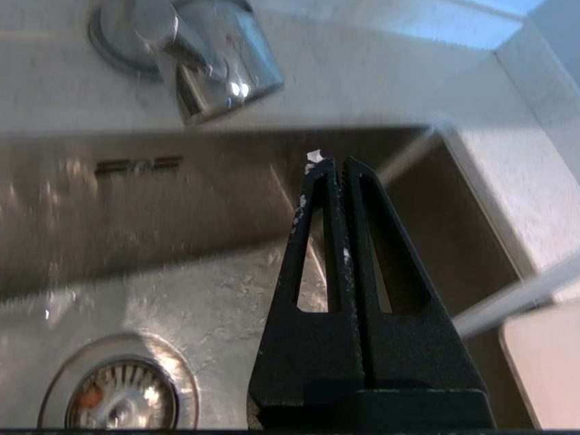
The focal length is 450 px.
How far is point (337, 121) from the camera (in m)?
0.354
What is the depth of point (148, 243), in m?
0.370
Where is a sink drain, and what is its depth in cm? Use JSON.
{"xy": [123, 386], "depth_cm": 37.0}
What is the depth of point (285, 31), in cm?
36.6
